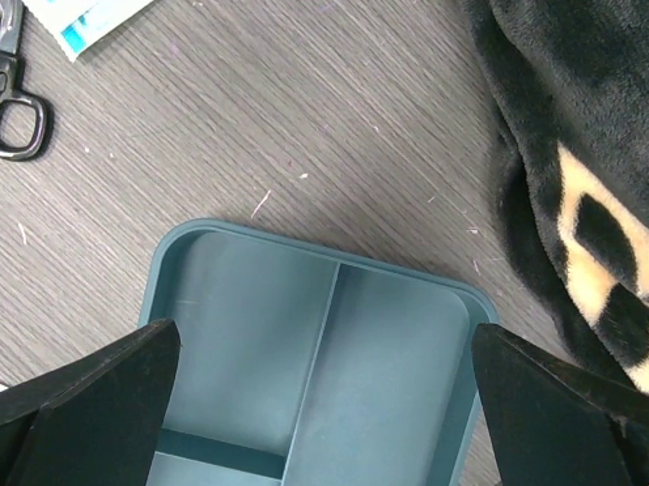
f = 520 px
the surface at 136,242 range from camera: 24.7 cm.
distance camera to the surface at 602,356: 24.3 cm.
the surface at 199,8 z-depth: 24.5 cm.
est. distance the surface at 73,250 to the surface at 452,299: 18.5 cm.
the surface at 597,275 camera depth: 22.9 cm.
